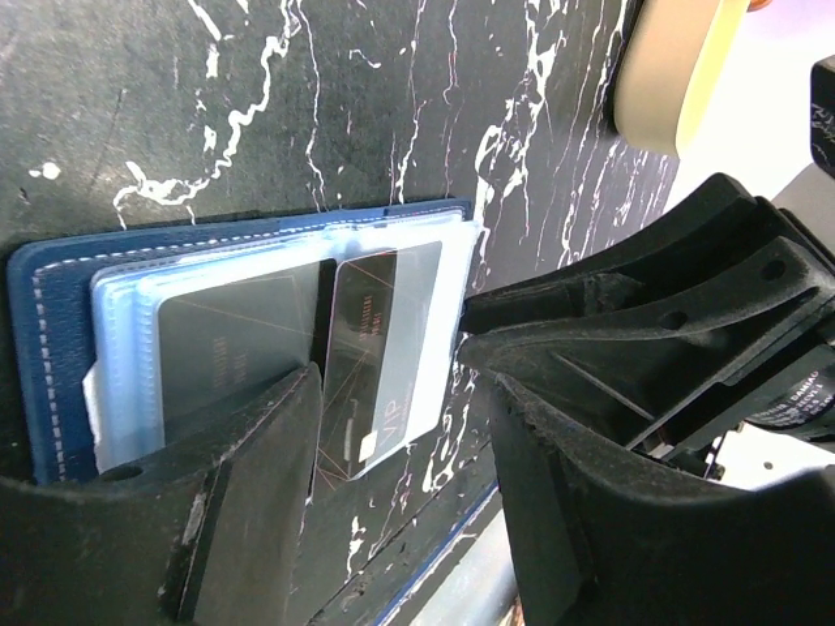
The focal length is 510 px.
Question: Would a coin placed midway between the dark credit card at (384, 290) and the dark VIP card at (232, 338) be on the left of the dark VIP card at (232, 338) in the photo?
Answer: No.

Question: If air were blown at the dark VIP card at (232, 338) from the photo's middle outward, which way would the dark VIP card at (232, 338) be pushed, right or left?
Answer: Left.

